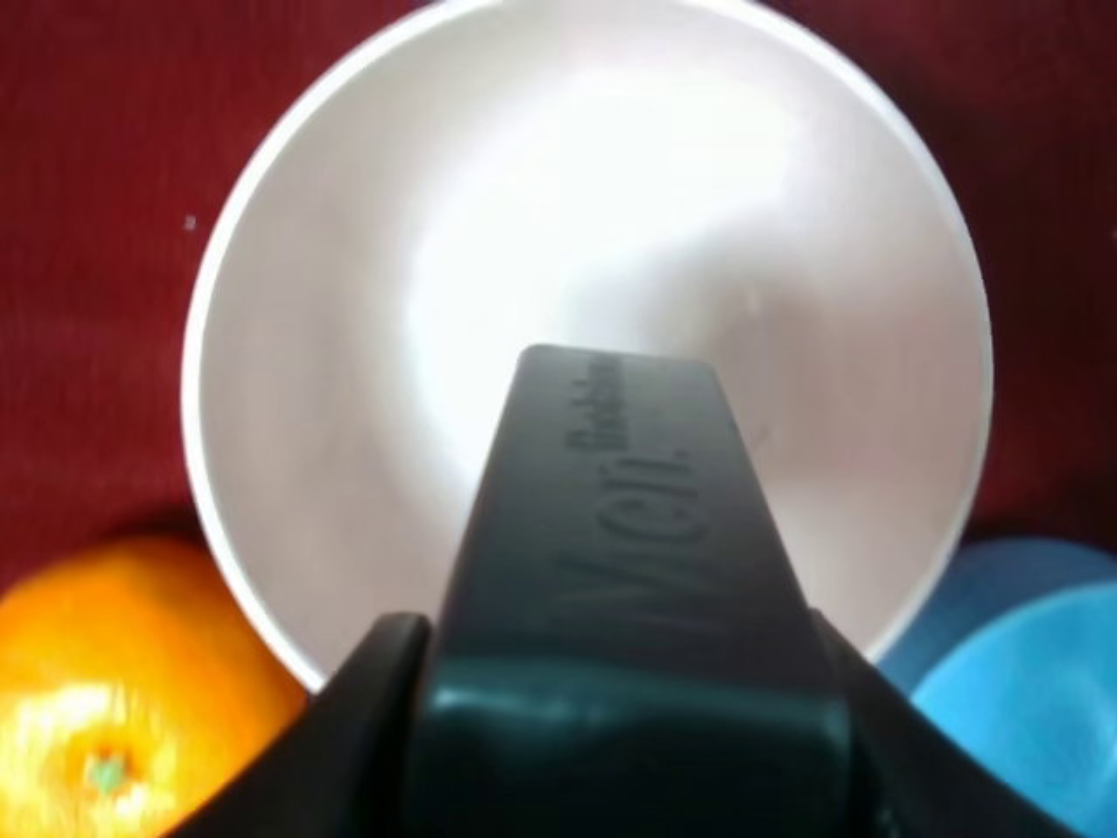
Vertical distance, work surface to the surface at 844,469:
3.9 cm.
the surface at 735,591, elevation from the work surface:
17.4 cm.
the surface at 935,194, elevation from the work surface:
7.1 cm.
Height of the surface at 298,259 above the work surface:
3.5 cm.
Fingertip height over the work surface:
15.1 cm.
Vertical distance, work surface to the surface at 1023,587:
3.9 cm.
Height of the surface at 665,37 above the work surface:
4.0 cm.
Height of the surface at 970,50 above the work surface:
0.0 cm.
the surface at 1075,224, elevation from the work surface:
0.0 cm.
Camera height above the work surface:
26.4 cm.
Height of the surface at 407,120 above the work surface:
2.6 cm.
